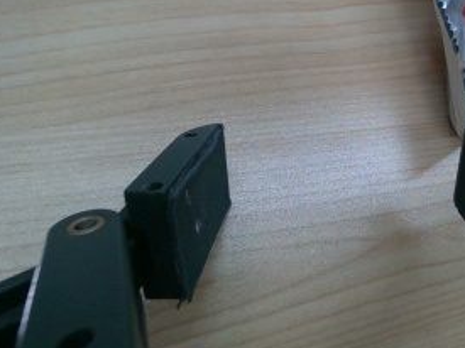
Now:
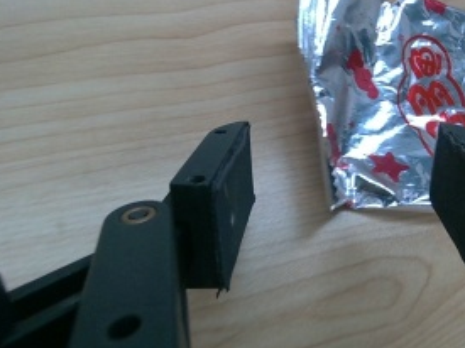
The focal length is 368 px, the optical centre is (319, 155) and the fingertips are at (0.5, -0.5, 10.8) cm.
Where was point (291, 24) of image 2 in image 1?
out of view
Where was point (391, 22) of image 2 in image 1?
out of view
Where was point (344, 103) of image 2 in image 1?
[462, 50]
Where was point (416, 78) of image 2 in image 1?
out of view
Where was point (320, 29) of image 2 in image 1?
out of view
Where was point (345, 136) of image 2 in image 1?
[463, 80]
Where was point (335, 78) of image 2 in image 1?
[457, 25]
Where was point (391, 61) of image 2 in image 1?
out of view
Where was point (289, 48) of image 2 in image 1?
out of view
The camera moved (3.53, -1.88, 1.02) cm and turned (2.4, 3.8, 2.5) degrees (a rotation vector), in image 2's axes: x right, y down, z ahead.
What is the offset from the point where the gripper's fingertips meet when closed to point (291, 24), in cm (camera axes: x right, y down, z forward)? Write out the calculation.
Same point in image 1: out of view, so can't triangulate
Depth by eye: about 16.5 cm
Right of the camera = (x - centre x) * depth / focal length = (291 - 319) * 16.5 / 368 = -1.3 cm
Down from the camera = (y - centre y) * depth / focal length = (24 - 155) * 16.5 / 368 = -5.9 cm
From the fingertips = (right, down, depth) - fingertips = (-1.3, -5.9, 16.5) - (0.5, -0.5, 10.8) = (-1.8, -5.4, 5.7) cm
Is that point where the fingertips would close? no
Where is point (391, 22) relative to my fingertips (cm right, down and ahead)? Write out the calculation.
Same point in image 1: out of view, so can't triangulate
Depth by eye: about 16.0 cm
Right of the camera = (x - centre x) * depth / focal length = (391 - 319) * 16.0 / 368 = 3.1 cm
Down from the camera = (y - centre y) * depth / focal length = (22 - 155) * 16.0 / 368 = -5.8 cm
From the fingertips = (right, down, depth) - fingertips = (3.1, -5.8, 16.0) - (0.5, -0.5, 10.8) = (2.6, -5.3, 5.2) cm
Is that point where the fingertips would close? no
